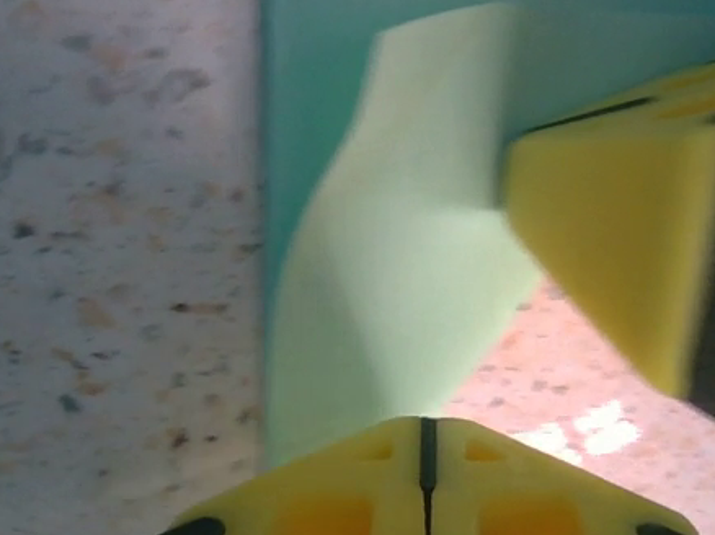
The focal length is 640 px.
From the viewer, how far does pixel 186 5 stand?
0.243 feet

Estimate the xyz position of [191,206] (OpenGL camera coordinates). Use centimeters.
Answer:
(-2.1, 0.8, -8.2)

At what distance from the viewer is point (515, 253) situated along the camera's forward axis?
0.354 feet

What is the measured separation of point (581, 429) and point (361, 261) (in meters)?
0.068

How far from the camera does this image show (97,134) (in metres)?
0.075

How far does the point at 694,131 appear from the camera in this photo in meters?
0.064

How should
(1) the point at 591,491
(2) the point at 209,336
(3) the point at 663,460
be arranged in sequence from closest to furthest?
(1) the point at 591,491 < (2) the point at 209,336 < (3) the point at 663,460

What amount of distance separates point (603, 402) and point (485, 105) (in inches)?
2.83

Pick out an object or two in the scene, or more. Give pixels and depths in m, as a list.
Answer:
- green paper (389, 235): 0.096 m

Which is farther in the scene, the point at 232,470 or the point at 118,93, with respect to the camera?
the point at 232,470

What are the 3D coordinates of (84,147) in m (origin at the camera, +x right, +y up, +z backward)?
(-0.031, 0.014, -0.075)

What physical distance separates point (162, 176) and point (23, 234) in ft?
0.053

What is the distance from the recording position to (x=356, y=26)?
83 millimetres

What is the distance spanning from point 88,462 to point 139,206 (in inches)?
1.37

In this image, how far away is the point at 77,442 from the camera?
0.283 feet

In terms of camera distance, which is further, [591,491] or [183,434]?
[183,434]

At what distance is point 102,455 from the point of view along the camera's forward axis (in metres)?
0.088

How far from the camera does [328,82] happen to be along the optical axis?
84 millimetres
